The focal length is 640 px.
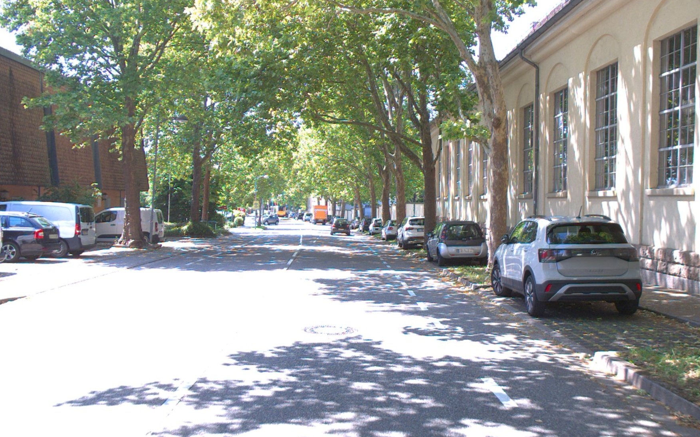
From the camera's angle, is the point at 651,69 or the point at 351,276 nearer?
the point at 651,69

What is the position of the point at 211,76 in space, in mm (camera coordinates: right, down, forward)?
(-4985, -4875, 23354)

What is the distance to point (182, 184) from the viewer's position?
62625 mm

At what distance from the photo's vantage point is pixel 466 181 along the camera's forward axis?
118 feet

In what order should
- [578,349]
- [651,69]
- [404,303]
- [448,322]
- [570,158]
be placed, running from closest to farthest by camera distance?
[578,349] → [448,322] → [404,303] → [651,69] → [570,158]

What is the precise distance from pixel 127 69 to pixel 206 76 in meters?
3.20

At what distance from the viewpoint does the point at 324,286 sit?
1502cm

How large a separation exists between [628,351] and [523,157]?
18.8 metres

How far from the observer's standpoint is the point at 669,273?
1362 centimetres

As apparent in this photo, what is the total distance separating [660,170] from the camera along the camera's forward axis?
48.3ft

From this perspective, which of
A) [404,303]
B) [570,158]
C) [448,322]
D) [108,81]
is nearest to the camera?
[448,322]

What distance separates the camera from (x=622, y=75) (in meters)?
16.0

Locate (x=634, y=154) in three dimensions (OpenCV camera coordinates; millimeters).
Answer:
(6875, -1470, 15400)

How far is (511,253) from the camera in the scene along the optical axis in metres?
11.9

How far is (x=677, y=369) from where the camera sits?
6232 millimetres

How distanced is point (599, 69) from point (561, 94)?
3678 millimetres

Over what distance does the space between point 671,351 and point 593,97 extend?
12.4 meters

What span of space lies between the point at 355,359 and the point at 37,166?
86.7 ft

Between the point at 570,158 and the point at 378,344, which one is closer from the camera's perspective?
the point at 378,344

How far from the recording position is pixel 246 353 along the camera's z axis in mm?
7463

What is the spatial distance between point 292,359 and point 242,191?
7294 cm

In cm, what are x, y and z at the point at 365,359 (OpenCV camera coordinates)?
(18, 152, 722)

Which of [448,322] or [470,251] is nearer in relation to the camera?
[448,322]
